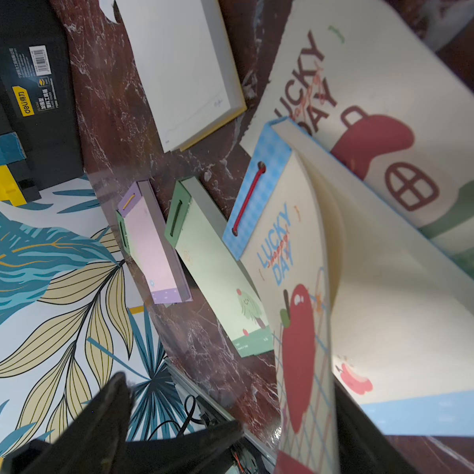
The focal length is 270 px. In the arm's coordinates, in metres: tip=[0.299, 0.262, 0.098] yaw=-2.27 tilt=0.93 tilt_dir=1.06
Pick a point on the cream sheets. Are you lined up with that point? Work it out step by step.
Cream sheets: at (420, 328)
Going straight down, the gripper lands at: (334, 291)
Offset right in the picture ≈ 0.034 m
Offset up in the picture ≈ 0.008 m, ignoring height (the point only appears below the landing spot because of the viewpoint)
Picture right, in the arm's axes = (cos(yaw), sin(yaw)) = (cos(-2.27), sin(-2.27)) = (-0.644, -0.765)
Picture up, in the arm's axes = (-sin(yaw), cos(yaw)) = (0.765, -0.644)
Move = offset right × picture right + offset up × picture up = 0.034 × (-0.644, -0.765) + 0.008 × (0.765, -0.644) = (-0.016, -0.031) m
Goal = tip + move = (0.299, 0.262) + (-0.016, -0.031) = (0.283, 0.231) m
Distance to move = √((-0.016)² + (-0.031)²) = 0.035 m
Lined up (within 0.02 m)? 0.035 ≥ 0.02, so no
